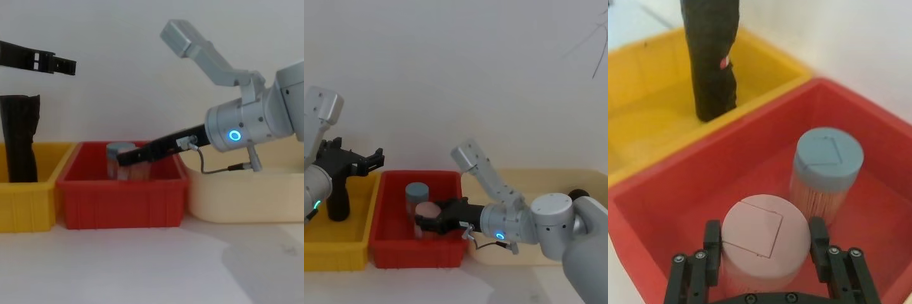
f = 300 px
The picture puts the pink lid at (x=765, y=238) at a depth of 172 mm.
The picture puts the spot at pixel (x=884, y=94) at a depth of 286 mm.
The picture puts the grey-blue lid at (x=827, y=166) at a depth of 217 mm.
The picture puts the spot at pixel (x=617, y=7) at a depth of 567 mm.
The picture puts the spot at pixel (x=712, y=108) at a depth of 342 mm.
The picture puts the spot at pixel (x=817, y=209) at a depth of 245 mm.
The camera depth at the spot at pixel (x=765, y=62) is 354 mm.
